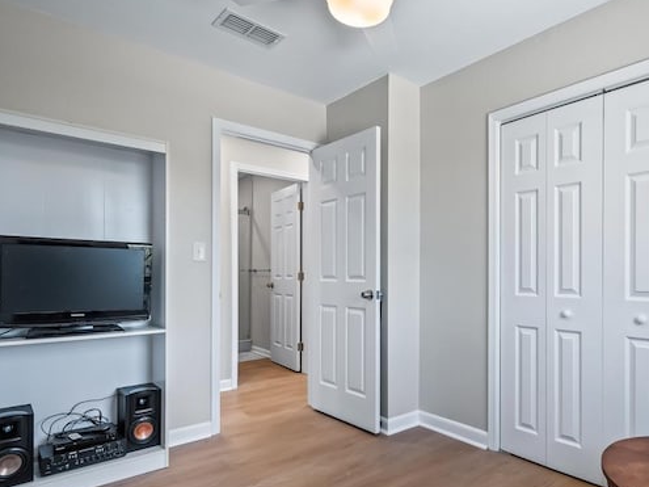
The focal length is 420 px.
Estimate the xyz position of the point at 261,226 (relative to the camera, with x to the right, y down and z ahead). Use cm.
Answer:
(-83, -22, 574)

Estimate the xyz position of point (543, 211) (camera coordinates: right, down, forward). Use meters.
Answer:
(1.28, -0.18, 2.37)

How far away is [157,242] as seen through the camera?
2.66 m

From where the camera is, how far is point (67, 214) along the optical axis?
99.5 inches

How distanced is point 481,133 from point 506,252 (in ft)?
2.65

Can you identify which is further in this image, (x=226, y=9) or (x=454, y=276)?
(x=454, y=276)

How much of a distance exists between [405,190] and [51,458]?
2.61 metres

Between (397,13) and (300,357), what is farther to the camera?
(300,357)

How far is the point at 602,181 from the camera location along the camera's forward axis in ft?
6.93

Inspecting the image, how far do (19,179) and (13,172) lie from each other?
0.13 ft

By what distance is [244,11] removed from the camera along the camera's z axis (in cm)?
239

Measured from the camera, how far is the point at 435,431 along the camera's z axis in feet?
9.49

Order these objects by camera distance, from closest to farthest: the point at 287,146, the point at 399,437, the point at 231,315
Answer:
the point at 399,437 < the point at 287,146 < the point at 231,315

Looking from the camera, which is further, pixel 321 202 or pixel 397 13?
pixel 321 202

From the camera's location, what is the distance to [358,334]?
9.89ft

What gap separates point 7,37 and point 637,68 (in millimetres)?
3224

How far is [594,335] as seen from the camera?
2111mm

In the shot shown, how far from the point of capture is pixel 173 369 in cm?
278

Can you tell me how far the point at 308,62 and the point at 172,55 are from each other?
34.9 inches

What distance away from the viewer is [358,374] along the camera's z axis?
2.99 metres

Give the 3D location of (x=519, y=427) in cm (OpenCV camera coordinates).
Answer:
(119, 112, 242)

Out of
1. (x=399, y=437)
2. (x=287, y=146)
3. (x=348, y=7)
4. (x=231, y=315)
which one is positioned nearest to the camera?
(x=348, y=7)

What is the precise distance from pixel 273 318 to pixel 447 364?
281 centimetres
